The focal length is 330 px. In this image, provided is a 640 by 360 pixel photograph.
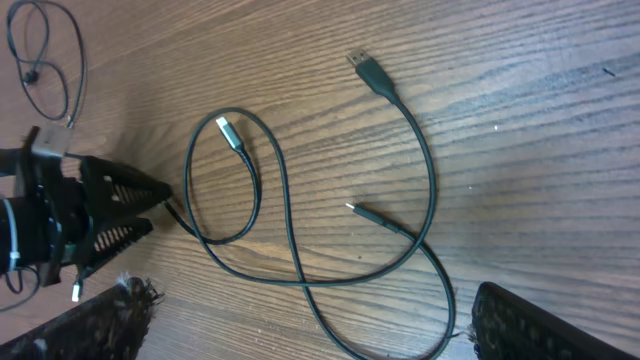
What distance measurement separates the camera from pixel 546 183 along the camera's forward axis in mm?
184

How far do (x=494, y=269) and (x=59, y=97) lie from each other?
0.581 m

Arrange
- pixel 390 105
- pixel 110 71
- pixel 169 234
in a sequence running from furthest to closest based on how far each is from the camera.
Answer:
pixel 110 71 → pixel 169 234 → pixel 390 105

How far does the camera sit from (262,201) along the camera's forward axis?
289 mm

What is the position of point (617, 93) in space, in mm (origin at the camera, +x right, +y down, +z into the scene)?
(156, -44, 167)

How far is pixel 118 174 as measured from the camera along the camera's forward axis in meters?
0.287

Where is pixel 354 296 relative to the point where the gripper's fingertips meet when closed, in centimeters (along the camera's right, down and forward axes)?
(2.9, 5.6, 15.5)

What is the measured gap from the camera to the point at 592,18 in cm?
17.0

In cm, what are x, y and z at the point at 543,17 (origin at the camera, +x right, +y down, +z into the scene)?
(12.7, -9.0, 18.0)

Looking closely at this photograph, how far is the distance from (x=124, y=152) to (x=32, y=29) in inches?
11.99

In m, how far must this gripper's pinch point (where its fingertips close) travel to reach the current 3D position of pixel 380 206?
0.148

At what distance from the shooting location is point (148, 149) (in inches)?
14.46

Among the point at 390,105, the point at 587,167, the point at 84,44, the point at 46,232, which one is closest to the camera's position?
the point at 587,167

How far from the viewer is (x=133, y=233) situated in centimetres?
34.0

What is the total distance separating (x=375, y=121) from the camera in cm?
23.3

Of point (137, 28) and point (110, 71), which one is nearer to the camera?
point (137, 28)

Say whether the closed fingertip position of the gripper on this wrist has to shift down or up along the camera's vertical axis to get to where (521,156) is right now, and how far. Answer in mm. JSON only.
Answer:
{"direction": "up", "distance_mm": 48}

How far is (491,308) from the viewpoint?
0.086 meters

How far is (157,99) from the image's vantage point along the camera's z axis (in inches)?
13.97

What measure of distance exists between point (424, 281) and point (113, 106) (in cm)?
40.3

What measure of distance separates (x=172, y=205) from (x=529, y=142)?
0.330 metres

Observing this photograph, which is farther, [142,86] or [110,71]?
[110,71]

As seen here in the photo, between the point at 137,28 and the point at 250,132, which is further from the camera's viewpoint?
the point at 137,28

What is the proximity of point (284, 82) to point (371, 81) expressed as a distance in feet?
0.258

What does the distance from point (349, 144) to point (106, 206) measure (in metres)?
0.202

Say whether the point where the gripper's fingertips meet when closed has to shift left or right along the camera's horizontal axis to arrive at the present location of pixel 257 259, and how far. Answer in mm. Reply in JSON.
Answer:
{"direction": "left", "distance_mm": 54}

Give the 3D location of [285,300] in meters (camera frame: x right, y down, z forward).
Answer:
(-0.028, 0.107, 0.284)
